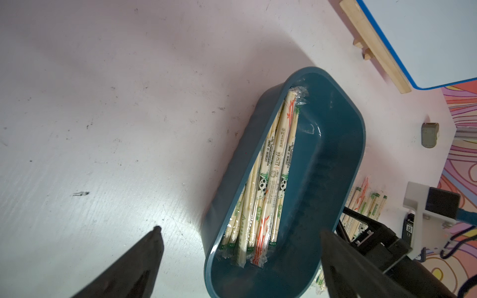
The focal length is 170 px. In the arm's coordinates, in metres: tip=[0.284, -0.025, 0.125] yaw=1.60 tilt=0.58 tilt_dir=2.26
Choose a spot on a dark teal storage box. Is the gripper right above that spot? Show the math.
Dark teal storage box: at (328, 151)
Spot straight below the gripper: (195, 182)
Error right in the picture ≈ 0.207 m
Error up in the picture ≈ 0.020 m
Picture right, in the arm's axes = (cos(yaw), sin(yaw)) = (cos(1.60), sin(1.60)) = (-0.029, 1.000)
Picture up, in the arm's axes = (-sin(yaw), cos(yaw)) = (-1.000, -0.029)
Move = error right × picture right + error up × picture up = 0.207 × (-0.029, 1.000) + 0.020 × (-1.000, -0.029) = (-0.026, 0.206) m
New position = tip + move = (0.284, -0.025) + (-0.026, 0.206) = (0.258, 0.181) m
Length of the move = √((-0.026)² + 0.206²) = 0.208 m
Lined up (within 0.02 m)? 0.208 ≥ 0.02, so no
